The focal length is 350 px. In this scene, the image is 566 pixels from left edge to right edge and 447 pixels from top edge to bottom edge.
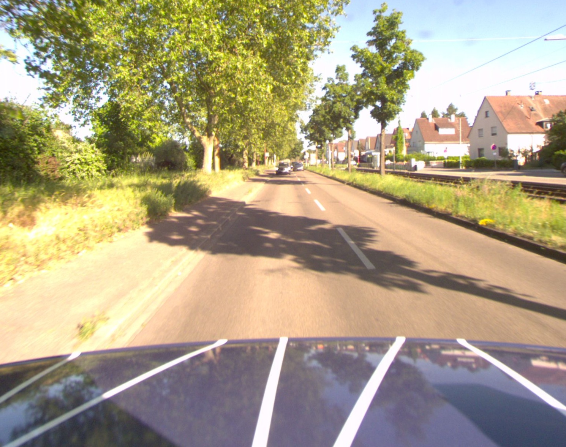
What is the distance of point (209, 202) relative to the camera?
1373 cm

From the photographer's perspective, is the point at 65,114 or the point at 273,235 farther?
the point at 65,114

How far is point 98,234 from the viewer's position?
21.5 ft

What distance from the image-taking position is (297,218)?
10.4m

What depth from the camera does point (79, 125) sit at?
60.1ft

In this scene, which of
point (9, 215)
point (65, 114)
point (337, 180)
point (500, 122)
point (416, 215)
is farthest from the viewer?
point (500, 122)

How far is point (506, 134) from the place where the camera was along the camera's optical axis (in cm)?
4697

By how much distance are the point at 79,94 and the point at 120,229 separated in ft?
46.6

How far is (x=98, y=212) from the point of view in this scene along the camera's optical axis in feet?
23.6

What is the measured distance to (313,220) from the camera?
9.67 metres

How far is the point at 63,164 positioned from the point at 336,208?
13.4 meters

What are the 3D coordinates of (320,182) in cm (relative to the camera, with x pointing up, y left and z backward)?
(299, -267, -2428)

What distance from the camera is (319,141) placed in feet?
158

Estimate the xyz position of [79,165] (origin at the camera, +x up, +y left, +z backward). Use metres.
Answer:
(2.99, 10.31, -17.30)

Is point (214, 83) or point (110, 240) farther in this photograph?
point (214, 83)

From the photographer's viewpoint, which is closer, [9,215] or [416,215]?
[9,215]

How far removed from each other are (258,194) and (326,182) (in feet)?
21.5

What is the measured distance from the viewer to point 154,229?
8.46 metres

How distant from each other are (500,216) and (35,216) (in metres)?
8.86

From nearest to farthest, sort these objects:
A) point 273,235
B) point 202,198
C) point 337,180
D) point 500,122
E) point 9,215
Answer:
point 9,215
point 273,235
point 202,198
point 337,180
point 500,122

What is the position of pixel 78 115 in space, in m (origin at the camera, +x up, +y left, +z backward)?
(5.97, 11.27, -18.39)

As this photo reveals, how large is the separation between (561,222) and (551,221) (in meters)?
0.14

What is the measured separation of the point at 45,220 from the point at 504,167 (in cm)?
4149
